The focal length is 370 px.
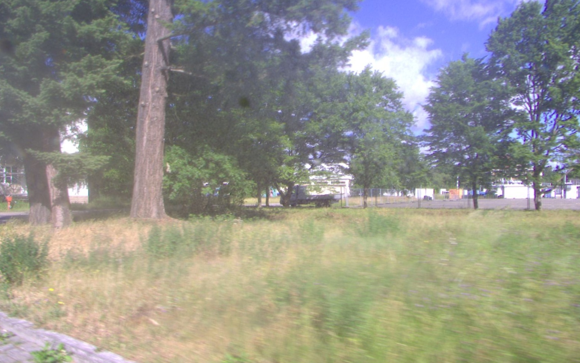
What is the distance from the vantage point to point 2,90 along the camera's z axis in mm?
8800

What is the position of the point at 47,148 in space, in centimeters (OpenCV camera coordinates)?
(-681, -89, 1046)

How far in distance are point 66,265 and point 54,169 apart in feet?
19.3

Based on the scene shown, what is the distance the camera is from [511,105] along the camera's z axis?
2069 centimetres

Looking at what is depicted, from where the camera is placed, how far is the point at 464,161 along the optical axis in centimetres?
2370

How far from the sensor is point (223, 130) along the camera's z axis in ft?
45.1

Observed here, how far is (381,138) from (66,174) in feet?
58.9

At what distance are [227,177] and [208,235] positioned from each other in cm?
613

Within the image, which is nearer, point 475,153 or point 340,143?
point 475,153

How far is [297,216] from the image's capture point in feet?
56.3

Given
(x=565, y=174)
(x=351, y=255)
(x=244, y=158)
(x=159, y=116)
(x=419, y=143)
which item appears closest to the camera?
(x=351, y=255)

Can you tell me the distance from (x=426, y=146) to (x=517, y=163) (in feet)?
18.7

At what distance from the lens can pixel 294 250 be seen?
7459mm

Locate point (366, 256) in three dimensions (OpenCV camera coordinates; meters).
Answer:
(1.44, 1.36, 6.99)

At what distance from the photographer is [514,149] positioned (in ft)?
60.0

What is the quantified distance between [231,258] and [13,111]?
7.38 m

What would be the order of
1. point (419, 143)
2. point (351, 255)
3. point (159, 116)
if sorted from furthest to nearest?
point (419, 143), point (159, 116), point (351, 255)

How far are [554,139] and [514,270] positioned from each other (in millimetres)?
16092

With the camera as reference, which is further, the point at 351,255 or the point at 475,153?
the point at 475,153

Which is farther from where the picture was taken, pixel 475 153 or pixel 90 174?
pixel 475 153

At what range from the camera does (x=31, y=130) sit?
10.5 metres

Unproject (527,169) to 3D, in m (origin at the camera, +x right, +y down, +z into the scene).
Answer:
(13.24, -0.65, 20.89)

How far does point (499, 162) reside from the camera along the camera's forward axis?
64.8 feet
